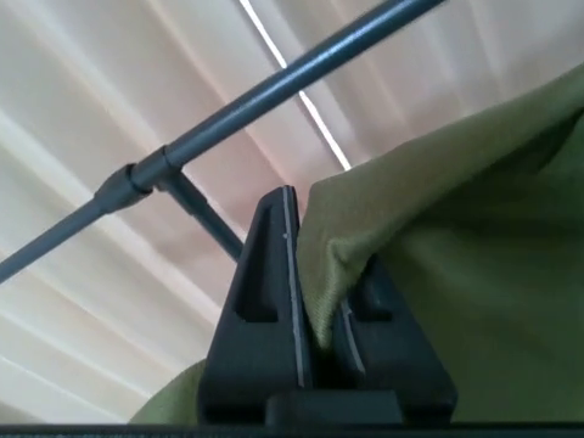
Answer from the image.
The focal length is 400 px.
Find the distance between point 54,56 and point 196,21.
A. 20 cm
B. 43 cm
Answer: A
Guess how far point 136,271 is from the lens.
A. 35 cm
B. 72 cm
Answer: B
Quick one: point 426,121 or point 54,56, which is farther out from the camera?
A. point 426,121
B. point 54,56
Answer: A
